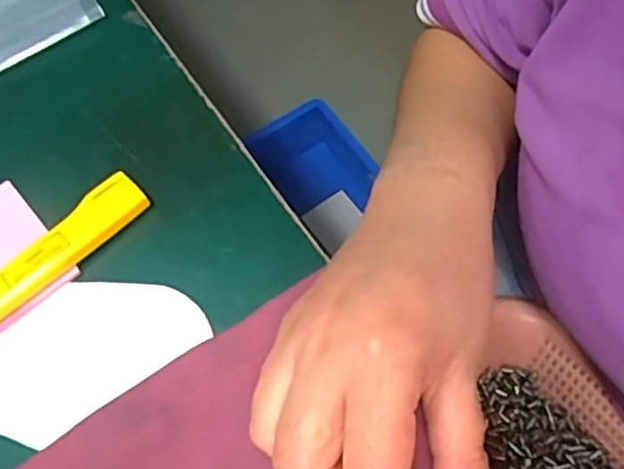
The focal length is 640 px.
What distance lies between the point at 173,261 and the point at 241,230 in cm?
3.2

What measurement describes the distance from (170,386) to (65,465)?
47 mm

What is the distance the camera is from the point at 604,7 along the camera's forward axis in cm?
22.2

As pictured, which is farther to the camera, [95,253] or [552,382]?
[552,382]

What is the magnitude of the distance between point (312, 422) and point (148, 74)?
0.701 ft

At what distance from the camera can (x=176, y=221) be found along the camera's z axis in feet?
0.977

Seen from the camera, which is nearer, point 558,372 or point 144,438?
point 144,438

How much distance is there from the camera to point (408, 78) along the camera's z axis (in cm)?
36.5

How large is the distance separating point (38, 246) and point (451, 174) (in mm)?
179

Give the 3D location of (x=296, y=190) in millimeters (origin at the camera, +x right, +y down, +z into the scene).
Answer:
(-27, -80, 1164)

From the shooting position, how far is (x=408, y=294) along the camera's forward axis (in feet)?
0.689

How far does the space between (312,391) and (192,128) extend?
0.534 feet

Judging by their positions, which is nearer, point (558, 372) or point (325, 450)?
point (325, 450)

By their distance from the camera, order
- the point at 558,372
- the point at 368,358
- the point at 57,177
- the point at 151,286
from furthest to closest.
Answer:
the point at 558,372 > the point at 57,177 > the point at 151,286 > the point at 368,358

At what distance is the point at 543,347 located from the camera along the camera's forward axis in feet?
1.411

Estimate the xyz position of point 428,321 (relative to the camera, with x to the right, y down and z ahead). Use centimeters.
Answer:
(3.9, 2.8, 20.8)

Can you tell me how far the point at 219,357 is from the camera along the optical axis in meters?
0.264

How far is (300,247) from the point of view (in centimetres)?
28.1

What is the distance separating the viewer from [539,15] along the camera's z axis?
267 mm

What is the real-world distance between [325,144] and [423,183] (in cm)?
92.7

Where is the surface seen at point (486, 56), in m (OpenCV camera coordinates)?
(0.090, -0.091, 0.322)

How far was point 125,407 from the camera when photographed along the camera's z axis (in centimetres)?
26.0

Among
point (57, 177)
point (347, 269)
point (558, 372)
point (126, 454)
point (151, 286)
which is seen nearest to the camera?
point (347, 269)
